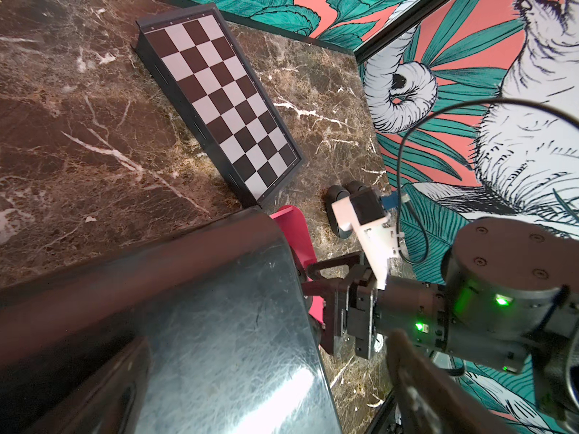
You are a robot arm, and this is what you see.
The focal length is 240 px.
From where the picture was taken, the spot at 485,335 is about 18.7 cm away.
Between the spot at 351,46 and the spot at 102,401, the greater distance from the camera belongs to the spot at 351,46.
Along the viewing axis, the spot at 266,102 lies beyond the spot at 447,388 by 29.0 cm.
